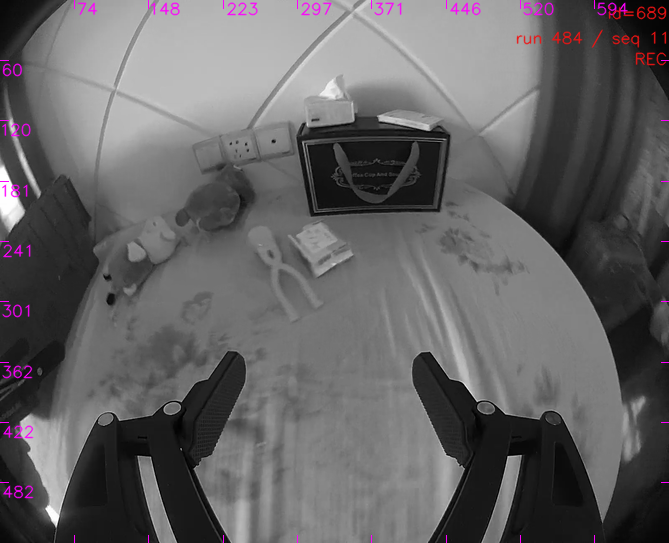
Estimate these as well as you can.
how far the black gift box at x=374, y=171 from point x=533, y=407 0.459 m
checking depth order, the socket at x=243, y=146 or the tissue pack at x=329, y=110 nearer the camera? the tissue pack
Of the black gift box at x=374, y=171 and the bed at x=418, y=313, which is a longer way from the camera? the black gift box
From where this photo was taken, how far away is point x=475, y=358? 0.294 m
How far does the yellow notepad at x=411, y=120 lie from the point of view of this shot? 0.374 m
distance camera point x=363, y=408 0.276 m
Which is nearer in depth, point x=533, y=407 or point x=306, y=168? point x=533, y=407
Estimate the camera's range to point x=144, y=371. 0.327 m
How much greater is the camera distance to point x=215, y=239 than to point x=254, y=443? 0.263 m
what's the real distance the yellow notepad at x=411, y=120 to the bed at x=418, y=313 0.334 m
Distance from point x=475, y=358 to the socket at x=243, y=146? 0.623 m
